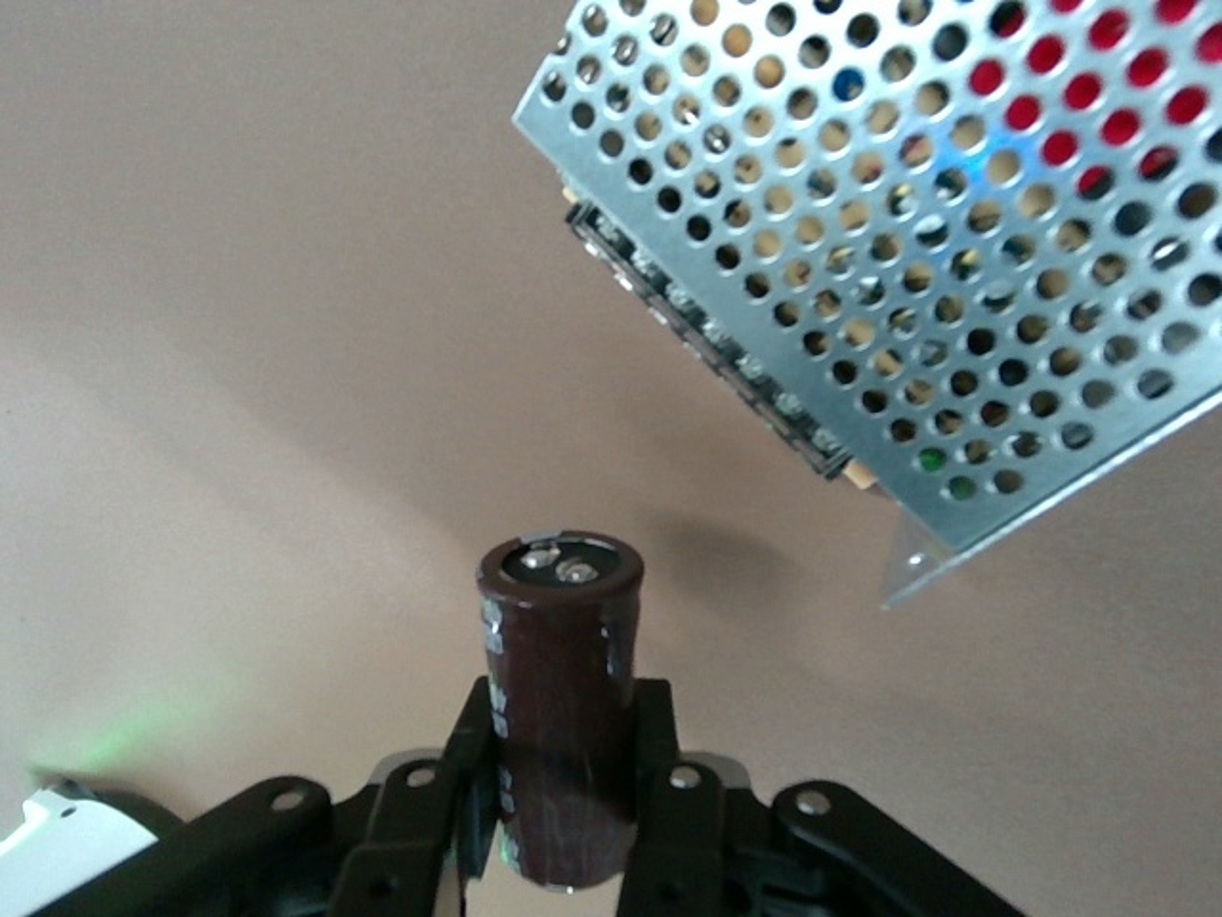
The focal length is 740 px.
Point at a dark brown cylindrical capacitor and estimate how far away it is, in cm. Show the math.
Pixel: (562, 591)
Endpoints: (493, 710), (632, 710)
Size in pixels = 632 - 493 = 139 px
Physical size ~ 2.5 cm
Depth = focal length * physical size / size in pixels = 740 * 2.5 / 139 = 13.3 cm
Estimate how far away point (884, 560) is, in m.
0.16
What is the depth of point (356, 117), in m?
0.17
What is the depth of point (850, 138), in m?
0.10
